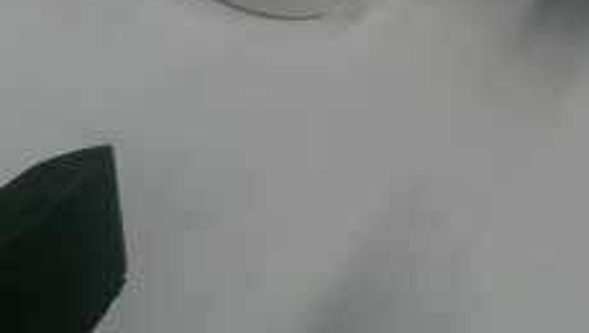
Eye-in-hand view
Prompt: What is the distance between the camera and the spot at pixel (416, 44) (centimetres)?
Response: The camera is separated from the spot at pixel (416, 44) by 28.5 cm.

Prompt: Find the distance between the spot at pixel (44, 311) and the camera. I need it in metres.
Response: Relative to the camera, the spot at pixel (44, 311) sits at a depth of 0.072 m.

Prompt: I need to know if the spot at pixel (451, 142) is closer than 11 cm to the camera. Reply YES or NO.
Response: NO

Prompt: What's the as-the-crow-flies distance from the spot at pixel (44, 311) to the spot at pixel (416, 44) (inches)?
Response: As the crow flies, the spot at pixel (44, 311) to the spot at pixel (416, 44) is 9.7 in.

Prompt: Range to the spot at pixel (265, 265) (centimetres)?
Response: From the viewpoint of this photo, the spot at pixel (265, 265) is 19.3 cm away.

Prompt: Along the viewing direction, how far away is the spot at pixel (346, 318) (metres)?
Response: The range from the camera to the spot at pixel (346, 318) is 0.187 m.

